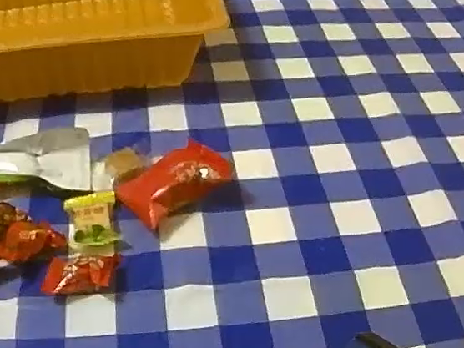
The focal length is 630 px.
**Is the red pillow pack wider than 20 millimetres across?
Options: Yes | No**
Yes

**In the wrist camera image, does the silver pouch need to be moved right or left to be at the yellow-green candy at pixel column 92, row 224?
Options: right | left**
right

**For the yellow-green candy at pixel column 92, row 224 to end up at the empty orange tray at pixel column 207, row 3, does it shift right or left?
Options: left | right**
right

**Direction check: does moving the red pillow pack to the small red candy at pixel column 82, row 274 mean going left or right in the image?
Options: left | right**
left

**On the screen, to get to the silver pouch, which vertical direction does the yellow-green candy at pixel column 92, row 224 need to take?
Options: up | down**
up

